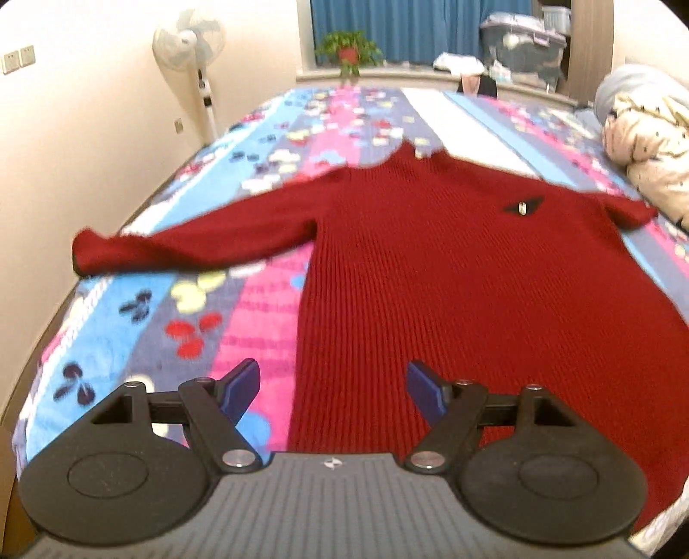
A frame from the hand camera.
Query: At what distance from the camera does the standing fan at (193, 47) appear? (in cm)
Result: 132.8 cm
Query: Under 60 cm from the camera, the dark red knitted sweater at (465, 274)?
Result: Yes
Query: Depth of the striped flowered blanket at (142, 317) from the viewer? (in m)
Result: 0.323 m
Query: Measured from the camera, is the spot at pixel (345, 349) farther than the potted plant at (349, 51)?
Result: No
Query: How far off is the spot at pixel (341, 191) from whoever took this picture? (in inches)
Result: 19.0 in
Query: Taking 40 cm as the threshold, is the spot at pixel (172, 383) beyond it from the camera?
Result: No
